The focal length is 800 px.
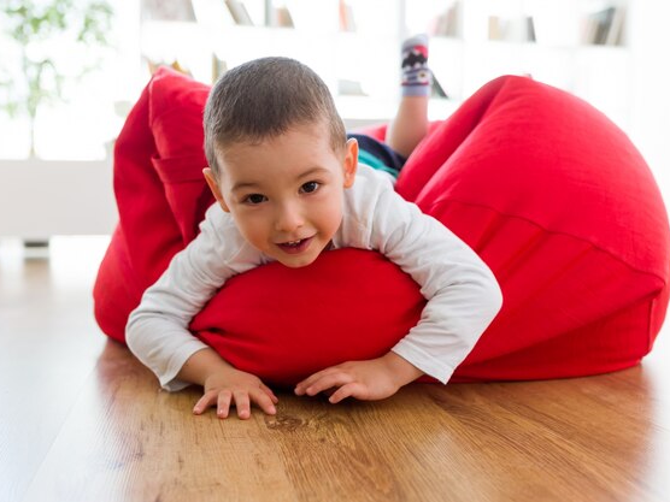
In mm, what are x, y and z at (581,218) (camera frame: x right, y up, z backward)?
(418, 55, -1358)

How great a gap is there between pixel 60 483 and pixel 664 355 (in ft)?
4.04

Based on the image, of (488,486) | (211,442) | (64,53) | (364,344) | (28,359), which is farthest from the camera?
(64,53)

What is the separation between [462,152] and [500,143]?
7 centimetres

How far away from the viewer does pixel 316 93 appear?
1.13m

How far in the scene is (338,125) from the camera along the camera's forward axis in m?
1.16

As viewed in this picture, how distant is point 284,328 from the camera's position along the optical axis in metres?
1.26

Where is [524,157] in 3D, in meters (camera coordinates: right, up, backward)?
(0.33, 0.17, -1.41)

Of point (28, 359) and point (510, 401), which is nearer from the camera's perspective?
point (510, 401)

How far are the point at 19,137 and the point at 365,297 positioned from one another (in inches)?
142

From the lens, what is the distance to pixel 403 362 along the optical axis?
1222 millimetres

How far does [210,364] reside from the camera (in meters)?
1.28

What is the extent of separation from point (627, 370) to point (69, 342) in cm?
116

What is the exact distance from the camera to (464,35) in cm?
444

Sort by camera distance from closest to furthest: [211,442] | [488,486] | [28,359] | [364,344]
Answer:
[488,486] → [211,442] → [364,344] → [28,359]

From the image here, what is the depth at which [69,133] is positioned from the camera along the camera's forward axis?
4.33 meters

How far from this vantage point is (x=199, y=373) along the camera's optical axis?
128cm

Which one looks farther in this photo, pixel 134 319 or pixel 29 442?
pixel 134 319

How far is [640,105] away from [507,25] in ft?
2.82

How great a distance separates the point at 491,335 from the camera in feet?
4.33

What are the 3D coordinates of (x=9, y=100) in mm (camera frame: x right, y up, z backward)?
(-1577, 729, -3847)

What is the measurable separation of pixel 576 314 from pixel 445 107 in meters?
3.16

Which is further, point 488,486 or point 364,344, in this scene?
point 364,344
